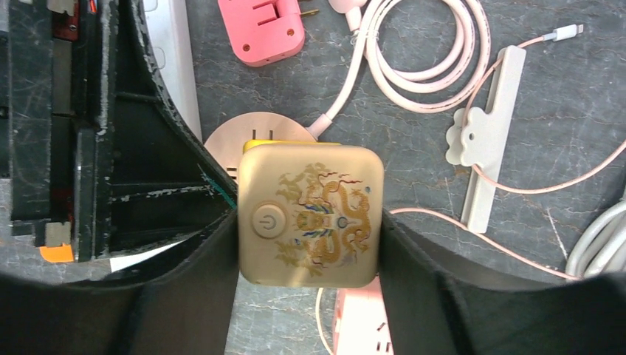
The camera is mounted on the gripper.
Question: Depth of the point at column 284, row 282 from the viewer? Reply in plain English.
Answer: The point at column 284, row 282 is at a depth of 4.8 inches.

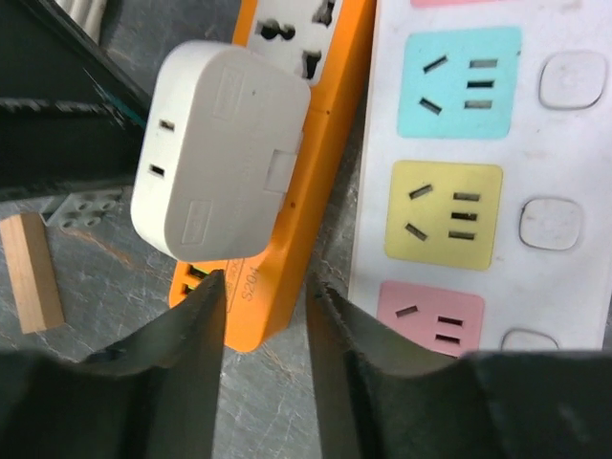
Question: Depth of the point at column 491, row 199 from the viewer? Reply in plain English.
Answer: The point at column 491, row 199 is at a depth of 5.3 inches.

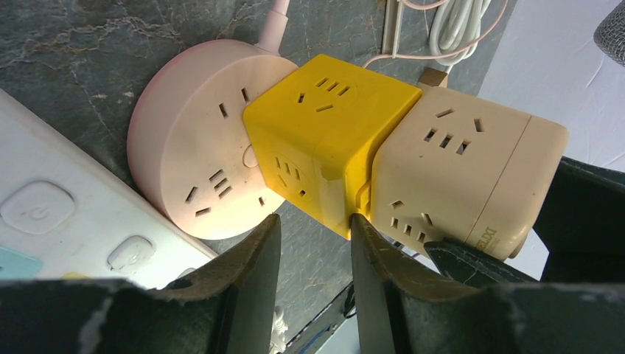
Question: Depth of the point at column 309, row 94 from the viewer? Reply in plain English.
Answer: The point at column 309, row 94 is at a depth of 5.7 inches.

